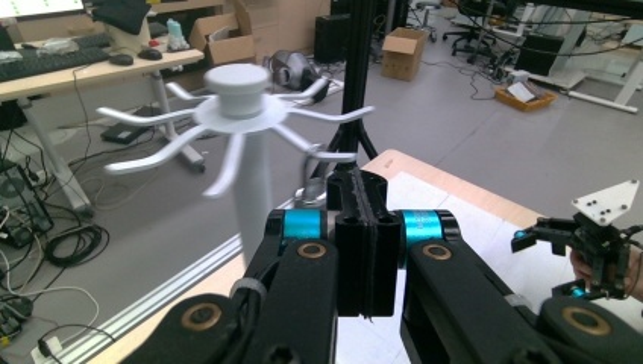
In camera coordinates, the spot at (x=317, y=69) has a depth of 284 cm.
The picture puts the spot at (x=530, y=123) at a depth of 252 cm.
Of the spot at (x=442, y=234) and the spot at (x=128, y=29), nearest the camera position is the spot at (x=442, y=234).
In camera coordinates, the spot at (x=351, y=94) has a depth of 158 cm.
